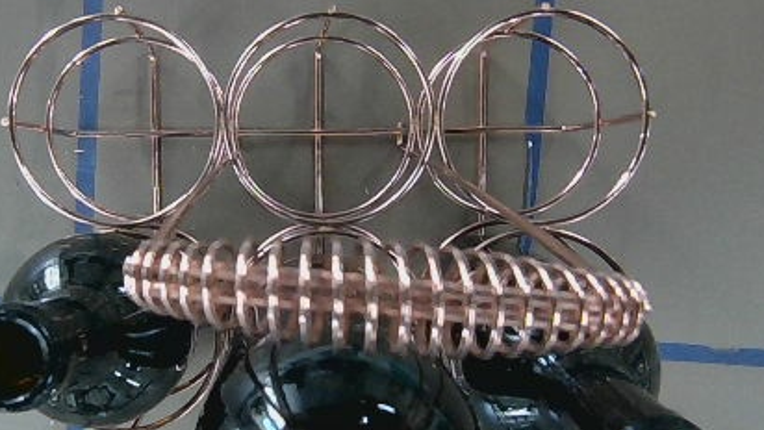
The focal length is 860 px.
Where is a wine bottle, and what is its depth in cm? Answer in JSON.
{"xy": [67, 349], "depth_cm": 22.6}
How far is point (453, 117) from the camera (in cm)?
45.9
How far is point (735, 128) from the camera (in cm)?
45.8
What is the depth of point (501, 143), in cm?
46.1
